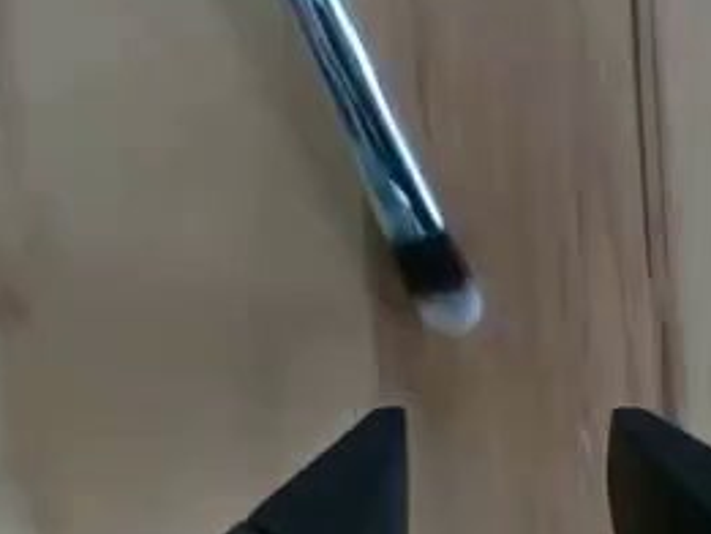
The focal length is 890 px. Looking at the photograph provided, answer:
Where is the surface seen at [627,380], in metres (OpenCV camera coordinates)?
(0.040, 0.017, 0.126)

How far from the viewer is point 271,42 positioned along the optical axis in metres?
0.116

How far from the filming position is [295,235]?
12.1cm

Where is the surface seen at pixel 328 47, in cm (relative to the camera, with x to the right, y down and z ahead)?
(-0.3, -2.8, 11.3)

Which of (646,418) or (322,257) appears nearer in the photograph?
(646,418)

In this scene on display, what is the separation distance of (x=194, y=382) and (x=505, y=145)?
54 mm

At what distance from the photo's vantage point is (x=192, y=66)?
0.383ft

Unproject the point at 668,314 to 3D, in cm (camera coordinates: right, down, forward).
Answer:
(4.5, 0.7, 12.4)

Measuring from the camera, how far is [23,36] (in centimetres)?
11.6

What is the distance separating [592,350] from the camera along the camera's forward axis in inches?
4.92

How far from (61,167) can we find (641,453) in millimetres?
81

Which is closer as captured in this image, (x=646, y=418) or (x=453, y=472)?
(x=646, y=418)

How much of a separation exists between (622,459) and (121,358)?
2.70 inches

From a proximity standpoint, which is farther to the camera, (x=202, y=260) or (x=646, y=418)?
(x=202, y=260)

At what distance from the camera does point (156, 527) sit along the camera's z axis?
130 mm

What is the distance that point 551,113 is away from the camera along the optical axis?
0.118 metres

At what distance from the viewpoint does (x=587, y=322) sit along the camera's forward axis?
124mm

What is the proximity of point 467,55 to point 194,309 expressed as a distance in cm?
5.0

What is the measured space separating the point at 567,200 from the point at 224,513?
66 millimetres

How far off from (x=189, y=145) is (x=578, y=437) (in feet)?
0.226

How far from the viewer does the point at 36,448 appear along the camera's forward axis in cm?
12.7
